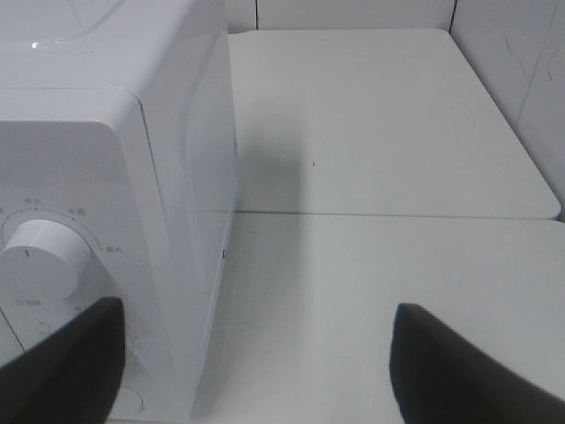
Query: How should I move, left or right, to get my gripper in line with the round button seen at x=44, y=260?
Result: For the round button seen at x=44, y=260, it's left.
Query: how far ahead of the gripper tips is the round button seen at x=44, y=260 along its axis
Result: Around 9.0 centimeters to go.
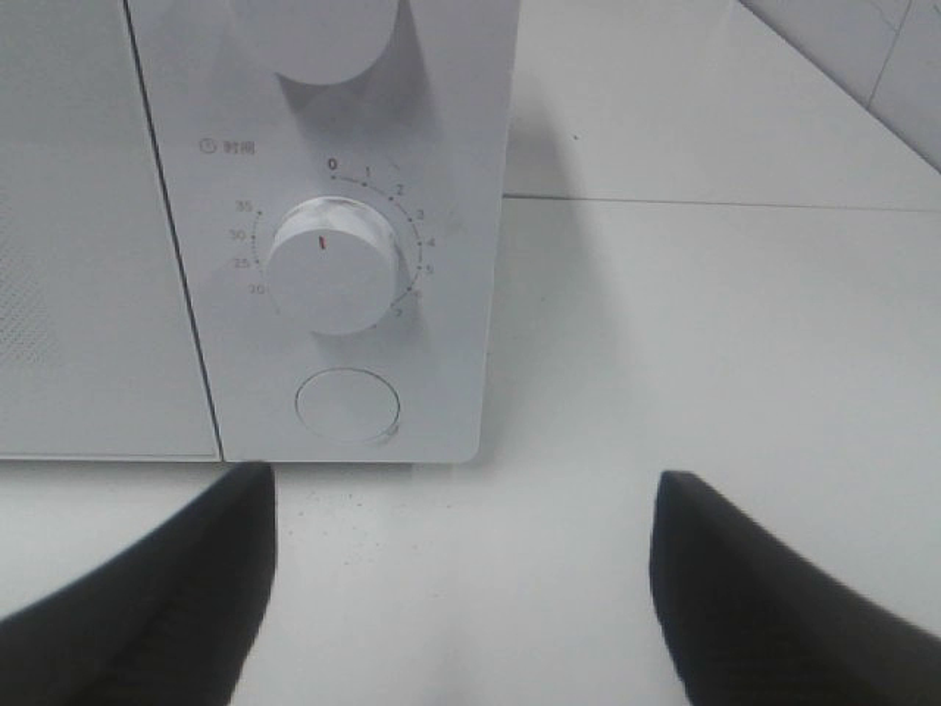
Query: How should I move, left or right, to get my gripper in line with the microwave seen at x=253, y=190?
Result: For the microwave seen at x=253, y=190, it's left.
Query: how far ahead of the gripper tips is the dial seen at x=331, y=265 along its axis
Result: Around 8.8 centimeters to go.
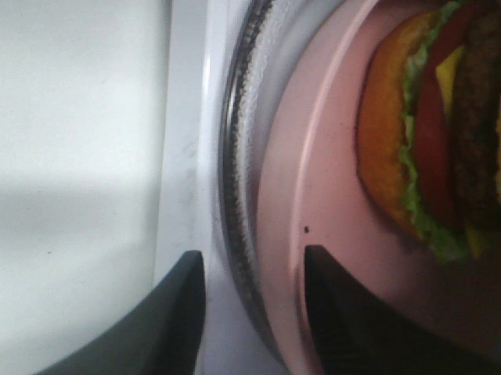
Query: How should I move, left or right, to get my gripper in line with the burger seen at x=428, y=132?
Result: For the burger seen at x=428, y=132, it's right.
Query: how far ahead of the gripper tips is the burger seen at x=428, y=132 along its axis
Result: Around 3.2 centimeters to go.
